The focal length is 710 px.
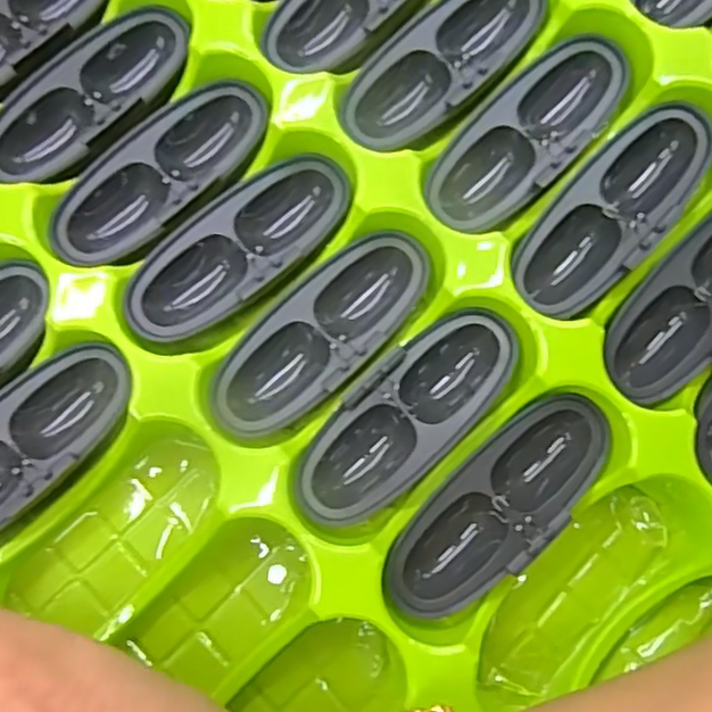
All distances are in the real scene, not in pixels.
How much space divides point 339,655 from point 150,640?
0.049 metres

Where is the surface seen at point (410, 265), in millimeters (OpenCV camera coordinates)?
(14, -24, 188)

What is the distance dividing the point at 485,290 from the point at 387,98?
0.203 ft

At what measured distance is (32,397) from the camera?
180 mm

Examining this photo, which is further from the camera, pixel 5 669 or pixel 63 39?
pixel 63 39

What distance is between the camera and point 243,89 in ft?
0.642

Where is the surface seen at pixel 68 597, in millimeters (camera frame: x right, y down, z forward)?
(-75, 63, 185)

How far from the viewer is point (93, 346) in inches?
7.17

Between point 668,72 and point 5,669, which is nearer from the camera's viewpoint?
point 5,669

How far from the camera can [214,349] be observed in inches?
7.00

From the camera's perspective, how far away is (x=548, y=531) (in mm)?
172

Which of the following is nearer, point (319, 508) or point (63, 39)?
point (319, 508)

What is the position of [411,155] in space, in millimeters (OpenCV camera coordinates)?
(14, -51, 181)

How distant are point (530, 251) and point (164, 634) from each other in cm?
13.8

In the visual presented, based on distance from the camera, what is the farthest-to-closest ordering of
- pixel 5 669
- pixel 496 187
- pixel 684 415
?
1. pixel 496 187
2. pixel 684 415
3. pixel 5 669

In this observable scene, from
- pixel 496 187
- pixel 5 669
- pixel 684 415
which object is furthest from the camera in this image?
pixel 496 187

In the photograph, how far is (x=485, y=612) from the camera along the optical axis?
0.174 meters

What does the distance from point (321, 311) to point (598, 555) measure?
0.099 metres

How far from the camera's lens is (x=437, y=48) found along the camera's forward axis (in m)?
0.195

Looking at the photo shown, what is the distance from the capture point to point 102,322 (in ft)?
0.570

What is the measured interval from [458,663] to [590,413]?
6.9cm

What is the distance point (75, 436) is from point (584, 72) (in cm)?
16.6

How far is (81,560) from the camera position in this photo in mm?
187
